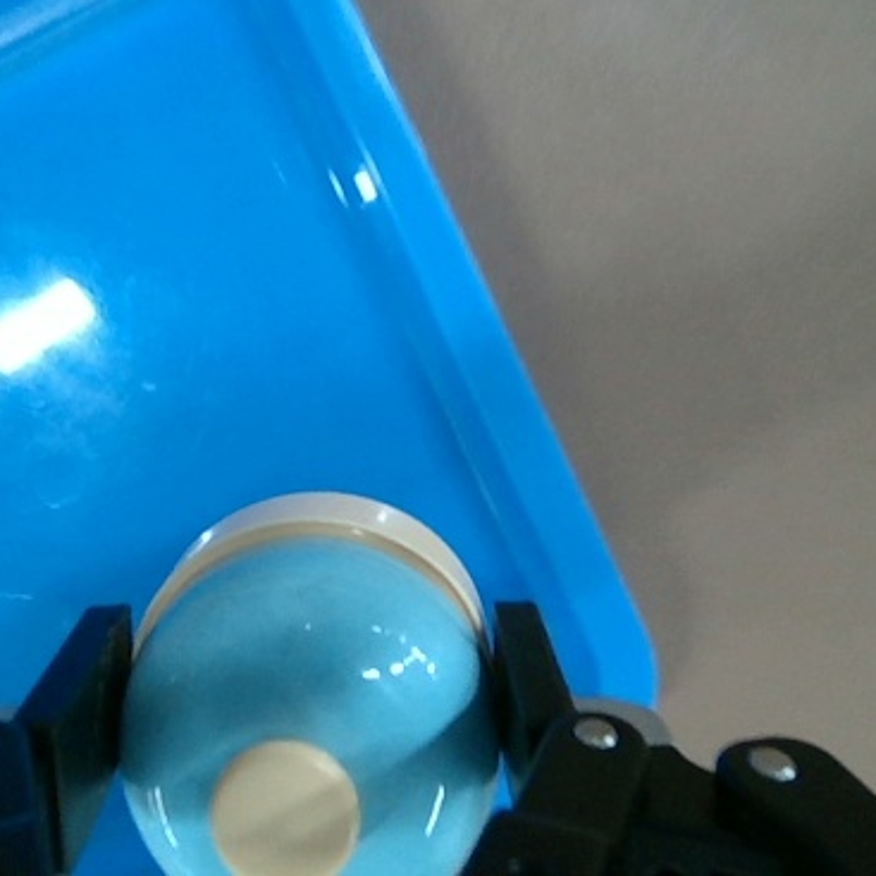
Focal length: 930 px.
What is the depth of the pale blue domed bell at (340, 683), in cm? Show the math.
Real size ≈ 5.4 cm
Edges: (130, 683), (488, 683)
Size in pixels = 488 - 130 = 358 px
Depth = focal length * real size / size in pixels = 930 * 5.4 / 358 = 14.0 cm
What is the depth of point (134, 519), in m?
0.27
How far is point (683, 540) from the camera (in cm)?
26.5
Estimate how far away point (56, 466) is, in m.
0.27
